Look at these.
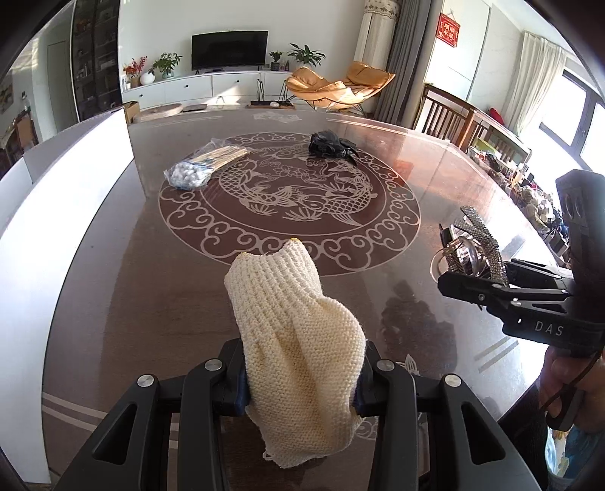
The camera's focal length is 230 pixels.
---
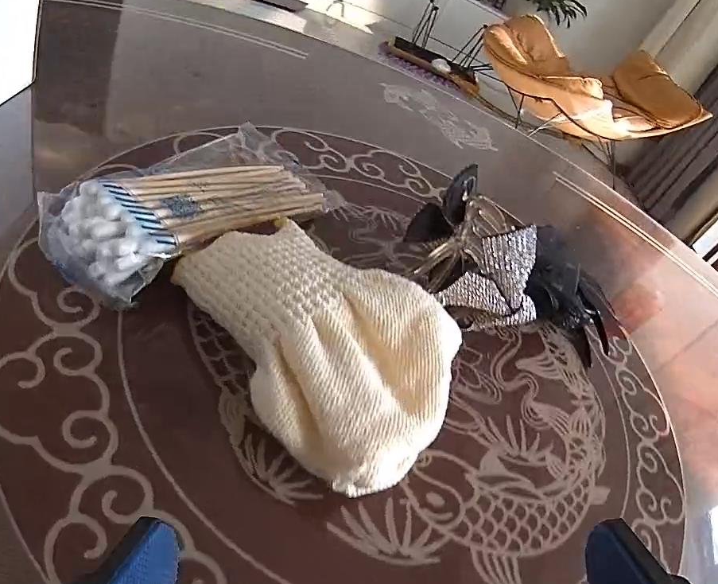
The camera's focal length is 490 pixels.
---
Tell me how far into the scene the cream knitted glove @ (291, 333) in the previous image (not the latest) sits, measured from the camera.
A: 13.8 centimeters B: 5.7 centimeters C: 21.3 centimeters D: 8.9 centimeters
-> D
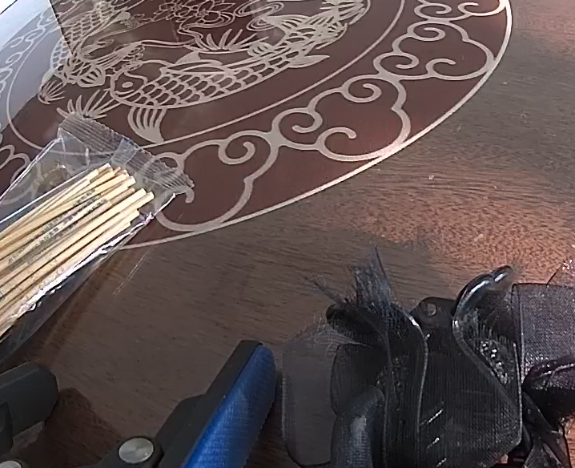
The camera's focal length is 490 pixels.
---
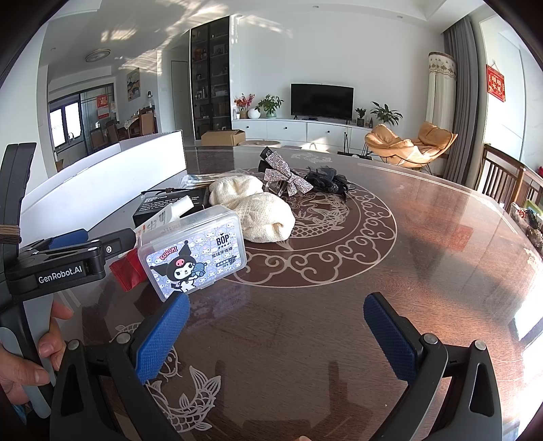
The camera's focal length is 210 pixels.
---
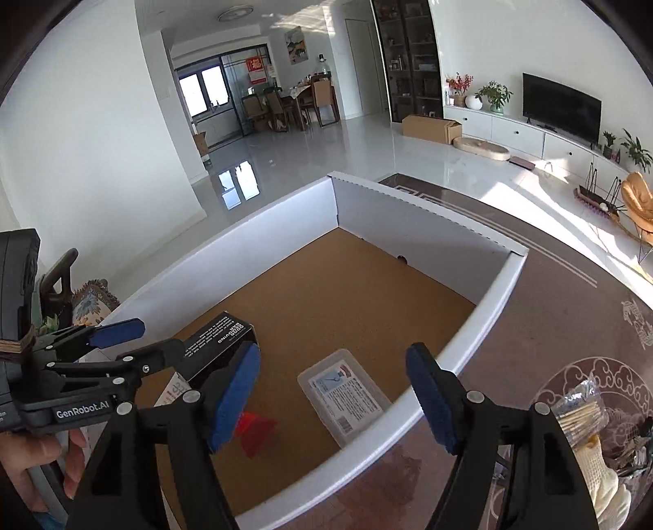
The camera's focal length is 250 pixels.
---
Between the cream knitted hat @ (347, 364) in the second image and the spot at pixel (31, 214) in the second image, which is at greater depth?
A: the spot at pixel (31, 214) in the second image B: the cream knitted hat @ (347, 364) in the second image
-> A
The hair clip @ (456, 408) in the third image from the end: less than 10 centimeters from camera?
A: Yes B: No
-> A
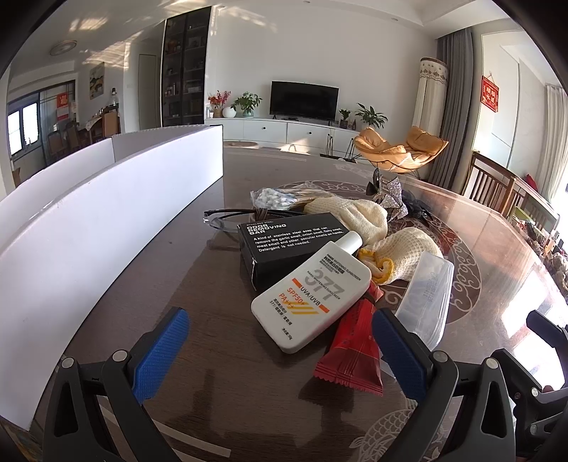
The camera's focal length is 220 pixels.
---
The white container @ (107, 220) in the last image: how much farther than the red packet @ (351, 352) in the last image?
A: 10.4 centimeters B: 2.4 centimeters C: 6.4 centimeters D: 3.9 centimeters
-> D
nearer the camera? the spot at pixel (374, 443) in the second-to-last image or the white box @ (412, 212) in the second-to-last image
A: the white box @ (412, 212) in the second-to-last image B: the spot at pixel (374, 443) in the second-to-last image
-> B
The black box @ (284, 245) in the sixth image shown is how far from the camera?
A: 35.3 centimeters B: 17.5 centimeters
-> B
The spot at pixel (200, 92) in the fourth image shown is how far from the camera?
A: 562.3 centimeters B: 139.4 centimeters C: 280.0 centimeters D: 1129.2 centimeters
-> C
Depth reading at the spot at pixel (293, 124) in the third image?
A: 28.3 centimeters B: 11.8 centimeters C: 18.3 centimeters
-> C
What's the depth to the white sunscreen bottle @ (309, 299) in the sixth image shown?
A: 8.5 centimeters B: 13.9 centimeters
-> B
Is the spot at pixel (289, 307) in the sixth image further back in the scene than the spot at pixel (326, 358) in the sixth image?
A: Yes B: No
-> A
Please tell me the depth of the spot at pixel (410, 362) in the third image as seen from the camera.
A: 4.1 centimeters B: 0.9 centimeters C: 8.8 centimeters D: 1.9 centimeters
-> C
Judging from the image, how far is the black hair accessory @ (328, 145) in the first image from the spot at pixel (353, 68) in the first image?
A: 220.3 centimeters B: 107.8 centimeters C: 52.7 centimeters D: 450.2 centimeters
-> A
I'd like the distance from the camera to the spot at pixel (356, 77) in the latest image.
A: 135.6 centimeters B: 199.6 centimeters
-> B
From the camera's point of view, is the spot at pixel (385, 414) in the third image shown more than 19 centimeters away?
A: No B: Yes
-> A
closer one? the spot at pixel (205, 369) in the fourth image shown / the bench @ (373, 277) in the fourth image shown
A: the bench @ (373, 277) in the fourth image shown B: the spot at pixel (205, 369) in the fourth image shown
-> B
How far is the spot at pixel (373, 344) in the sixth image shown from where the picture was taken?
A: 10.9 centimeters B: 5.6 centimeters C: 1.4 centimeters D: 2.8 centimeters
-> A
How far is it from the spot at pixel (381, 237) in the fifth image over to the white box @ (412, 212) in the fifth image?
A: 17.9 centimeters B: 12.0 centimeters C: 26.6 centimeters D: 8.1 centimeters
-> D
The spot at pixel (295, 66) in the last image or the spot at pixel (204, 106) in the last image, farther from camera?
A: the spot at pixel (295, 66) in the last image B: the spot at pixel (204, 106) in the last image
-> B
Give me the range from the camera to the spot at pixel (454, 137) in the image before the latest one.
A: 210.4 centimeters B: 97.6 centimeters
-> A
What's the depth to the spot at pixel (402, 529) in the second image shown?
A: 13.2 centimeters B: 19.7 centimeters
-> A
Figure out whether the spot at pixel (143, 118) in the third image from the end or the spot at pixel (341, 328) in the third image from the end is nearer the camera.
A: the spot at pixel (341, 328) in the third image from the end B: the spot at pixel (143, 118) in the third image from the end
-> A
